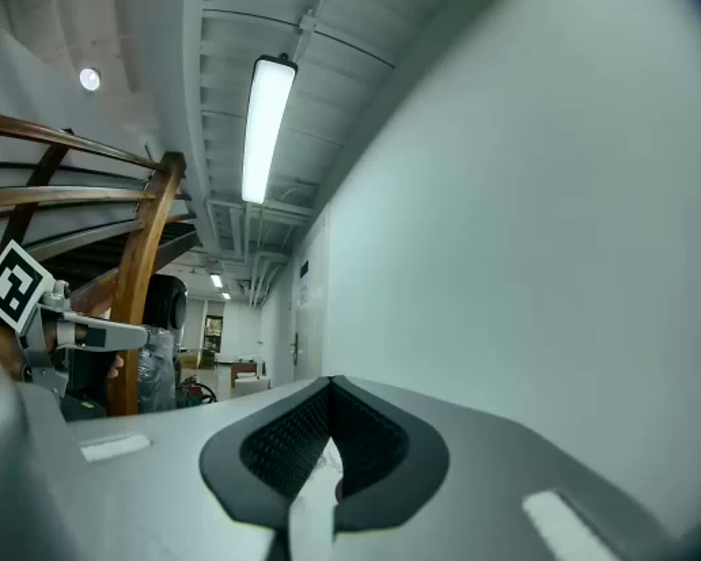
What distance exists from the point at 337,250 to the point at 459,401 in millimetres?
1038

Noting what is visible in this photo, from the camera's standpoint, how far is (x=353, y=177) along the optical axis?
1177mm

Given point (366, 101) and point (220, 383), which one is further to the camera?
point (220, 383)

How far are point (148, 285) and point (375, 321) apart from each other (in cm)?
259.2

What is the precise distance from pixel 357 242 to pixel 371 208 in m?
0.188

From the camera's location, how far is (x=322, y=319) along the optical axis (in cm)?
139.1

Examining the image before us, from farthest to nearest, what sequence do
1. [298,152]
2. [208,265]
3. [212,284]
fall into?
[212,284] → [208,265] → [298,152]

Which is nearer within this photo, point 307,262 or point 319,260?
point 319,260

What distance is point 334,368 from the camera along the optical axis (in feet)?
3.727

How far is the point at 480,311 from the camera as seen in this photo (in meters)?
0.457

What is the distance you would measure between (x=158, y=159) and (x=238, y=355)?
398.3 cm

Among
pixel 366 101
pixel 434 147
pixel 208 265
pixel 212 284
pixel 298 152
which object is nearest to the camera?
pixel 434 147

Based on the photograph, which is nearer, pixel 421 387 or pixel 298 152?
pixel 421 387

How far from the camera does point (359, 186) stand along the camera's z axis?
110.3cm

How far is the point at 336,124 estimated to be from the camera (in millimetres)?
1241

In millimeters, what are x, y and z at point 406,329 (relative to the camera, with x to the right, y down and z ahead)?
(192, 165, 678)

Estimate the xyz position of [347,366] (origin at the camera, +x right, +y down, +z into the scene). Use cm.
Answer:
(-1.4, 44.0, 101.0)

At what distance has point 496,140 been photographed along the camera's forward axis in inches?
16.41

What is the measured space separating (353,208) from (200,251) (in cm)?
283.5

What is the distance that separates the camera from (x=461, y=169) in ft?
1.720

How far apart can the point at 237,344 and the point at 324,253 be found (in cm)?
375.4

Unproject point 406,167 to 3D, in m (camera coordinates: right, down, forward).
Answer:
(0.228, -0.445, 0.746)

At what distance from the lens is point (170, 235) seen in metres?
2.291
